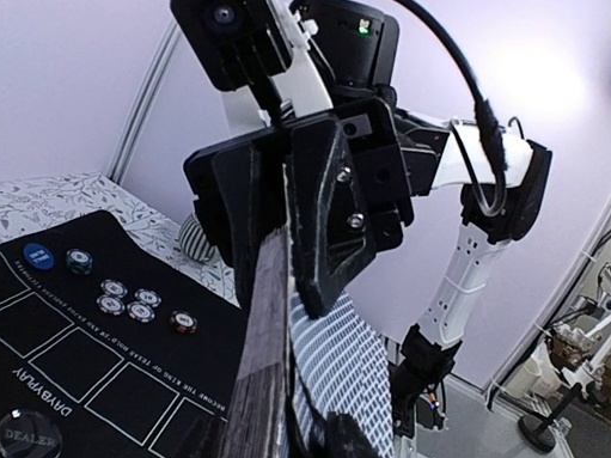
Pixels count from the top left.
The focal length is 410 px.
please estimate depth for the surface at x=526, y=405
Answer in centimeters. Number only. 86.1
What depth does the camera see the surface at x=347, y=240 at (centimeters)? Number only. 17.0
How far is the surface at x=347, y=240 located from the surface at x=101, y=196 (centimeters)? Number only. 75.1
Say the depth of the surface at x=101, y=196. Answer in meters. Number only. 0.773
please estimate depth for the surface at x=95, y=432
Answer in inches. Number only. 12.5
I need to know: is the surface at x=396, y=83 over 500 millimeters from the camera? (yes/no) yes
